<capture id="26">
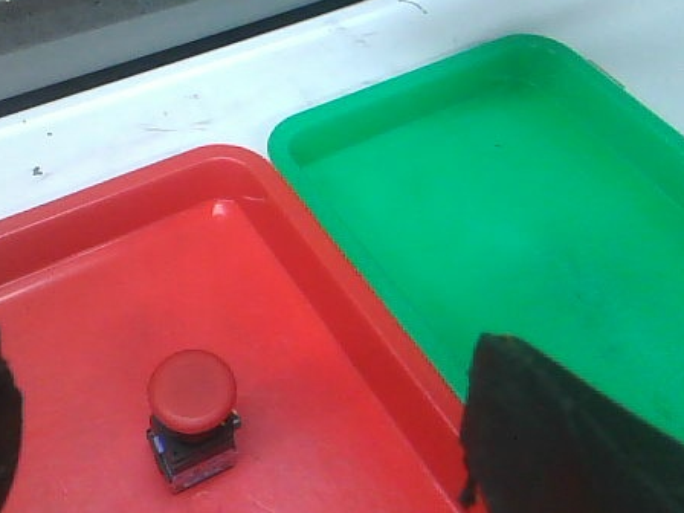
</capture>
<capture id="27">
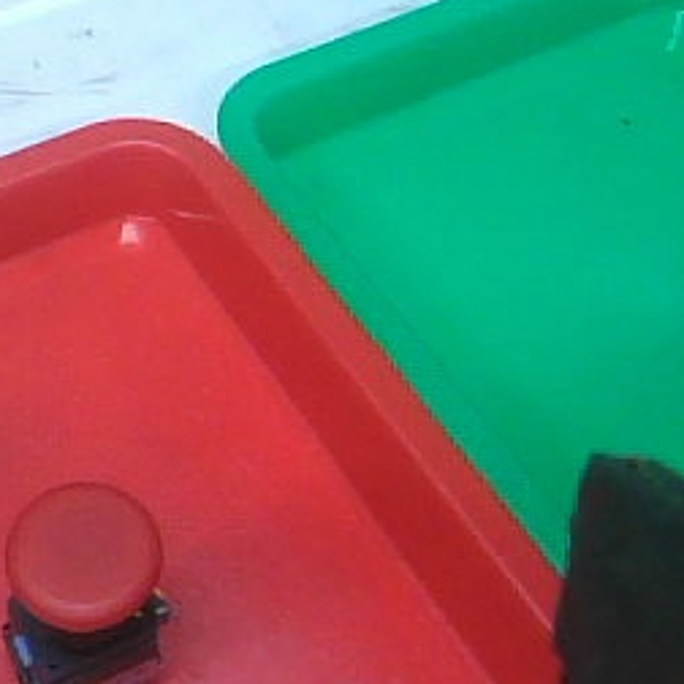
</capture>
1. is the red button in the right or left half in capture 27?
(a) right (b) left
b
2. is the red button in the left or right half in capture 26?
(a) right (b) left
b
